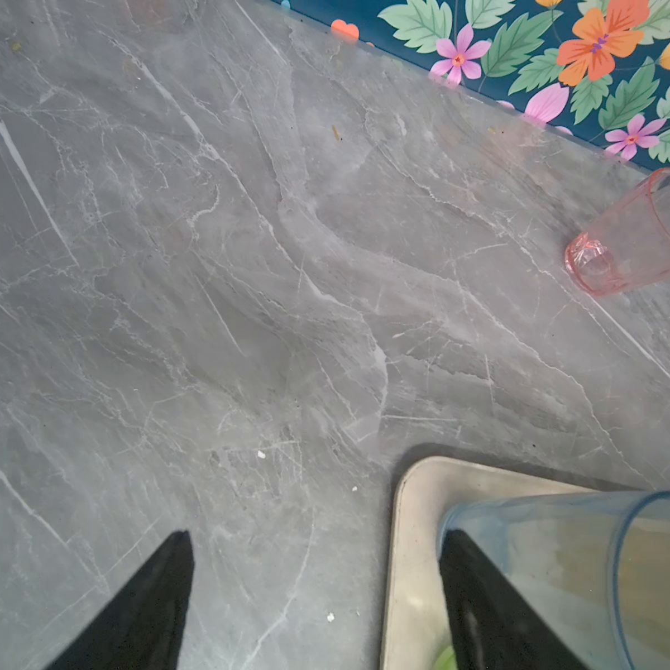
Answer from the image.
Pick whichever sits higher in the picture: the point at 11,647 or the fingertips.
In the picture, the fingertips appear higher than the point at 11,647.
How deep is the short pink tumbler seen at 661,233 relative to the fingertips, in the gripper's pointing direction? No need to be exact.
The short pink tumbler seen at 661,233 is 23cm ahead.
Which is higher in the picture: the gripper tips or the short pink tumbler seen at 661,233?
In the picture, the short pink tumbler seen at 661,233 appears higher than the gripper tips.
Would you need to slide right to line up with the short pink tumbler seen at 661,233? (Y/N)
Y
